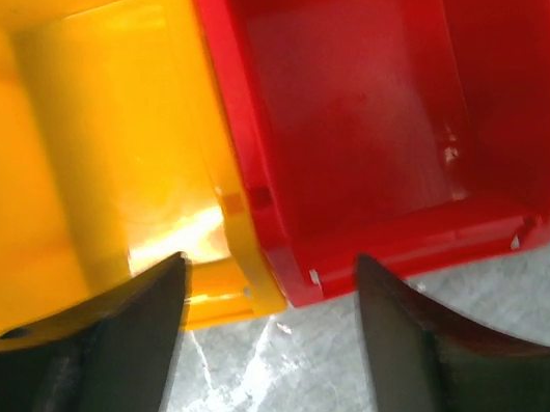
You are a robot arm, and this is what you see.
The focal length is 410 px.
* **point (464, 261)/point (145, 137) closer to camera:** Point (464, 261)
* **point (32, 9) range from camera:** 19.6 centimetres
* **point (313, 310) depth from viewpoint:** 21.7 centimetres
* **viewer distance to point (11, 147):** 19.4 centimetres
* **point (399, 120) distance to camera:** 20.5 centimetres
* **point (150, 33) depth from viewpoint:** 20.8 centimetres
